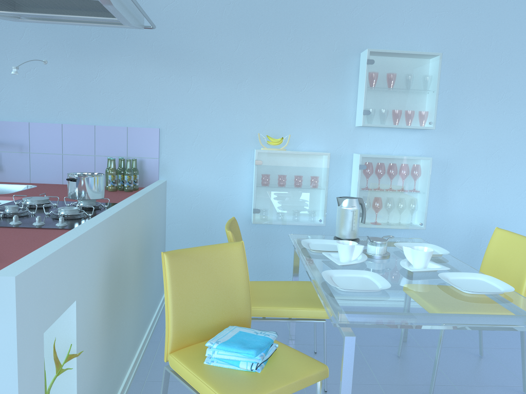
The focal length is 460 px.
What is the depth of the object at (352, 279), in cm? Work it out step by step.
Endpoints: (325, 280), (389, 282)
Physical span ~ 22.9 cm
Span in the image = sqrt((389 - 325)**2 + (282 - 280)**2) = 64 px
Depth = focal length * physical span / span in the image = 460 * 22.9 / 64 = 164.6 cm
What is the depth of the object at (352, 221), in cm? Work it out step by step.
Endpoints: (350, 196), (350, 240)
Physical span ~ 22.5 cm
Span in the image = 240 - 196 = 44 px
Depth = focal length * physical span / span in the image = 460 * 22.5 / 44 = 235.2 cm
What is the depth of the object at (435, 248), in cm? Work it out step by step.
Endpoints: (394, 243), (449, 253)
Physical span ~ 26.4 cm
Span in the image = sqrt((449 - 394)**2 + (253 - 243)**2) = 56 px
Depth = focal length * physical span / span in the image = 460 * 26.4 / 56 = 216.9 cm
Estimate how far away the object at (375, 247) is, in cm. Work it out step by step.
Endpoints: (367, 245), (387, 245)
Physical span ~ 9.1 cm
Span in the image = 387 - 367 = 20 px
Depth = focal length * physical span / span in the image = 460 * 9.1 / 20 = 209.3 cm
